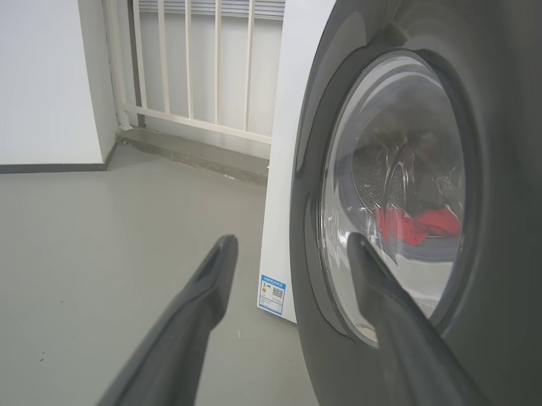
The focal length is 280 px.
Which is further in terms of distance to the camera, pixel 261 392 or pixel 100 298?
pixel 100 298

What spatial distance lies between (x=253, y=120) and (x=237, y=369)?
134.3cm

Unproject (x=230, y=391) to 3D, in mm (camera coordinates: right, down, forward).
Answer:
(-87, 404, 568)

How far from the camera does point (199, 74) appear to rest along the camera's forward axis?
167.2 cm

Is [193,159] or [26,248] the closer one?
[26,248]

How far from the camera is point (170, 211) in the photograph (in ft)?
4.205

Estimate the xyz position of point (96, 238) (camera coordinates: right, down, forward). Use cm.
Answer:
(-64.3, 13.3, 105.2)

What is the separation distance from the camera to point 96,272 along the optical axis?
2.891 ft

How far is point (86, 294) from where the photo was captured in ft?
2.597

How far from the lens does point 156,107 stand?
74.50 inches

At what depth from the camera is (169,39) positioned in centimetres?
166.4

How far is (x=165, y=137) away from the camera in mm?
1993

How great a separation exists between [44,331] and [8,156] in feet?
4.295

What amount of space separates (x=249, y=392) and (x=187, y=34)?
1718 millimetres

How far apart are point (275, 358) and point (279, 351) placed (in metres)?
0.024

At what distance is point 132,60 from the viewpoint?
180.6 cm

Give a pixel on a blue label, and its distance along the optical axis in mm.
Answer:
(272, 293), 700 mm

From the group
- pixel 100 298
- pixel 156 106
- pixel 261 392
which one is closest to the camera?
pixel 261 392

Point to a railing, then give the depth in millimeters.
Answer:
(191, 62), 1663 millimeters
